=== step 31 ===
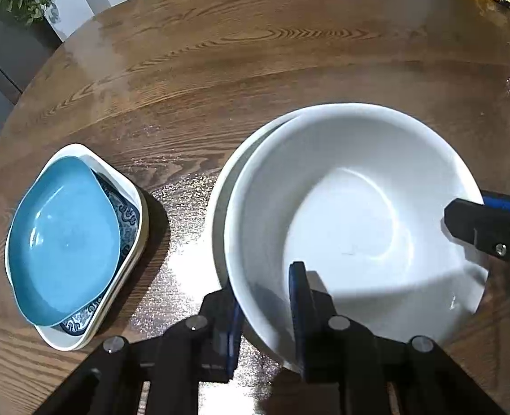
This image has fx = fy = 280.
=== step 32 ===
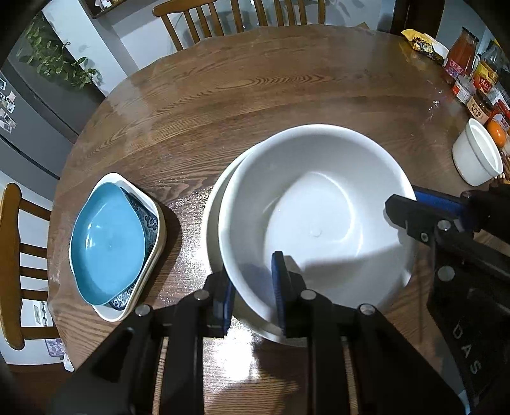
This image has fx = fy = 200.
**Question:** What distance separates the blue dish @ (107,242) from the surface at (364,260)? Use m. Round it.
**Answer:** 0.25 m

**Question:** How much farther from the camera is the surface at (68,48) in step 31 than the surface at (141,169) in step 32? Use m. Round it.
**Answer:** 0.12 m

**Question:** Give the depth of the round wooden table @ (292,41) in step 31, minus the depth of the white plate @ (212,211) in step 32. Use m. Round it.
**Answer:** 0.12 m

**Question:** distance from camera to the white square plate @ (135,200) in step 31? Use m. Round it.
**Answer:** 0.17 m

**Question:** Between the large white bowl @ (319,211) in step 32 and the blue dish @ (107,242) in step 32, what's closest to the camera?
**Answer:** the large white bowl

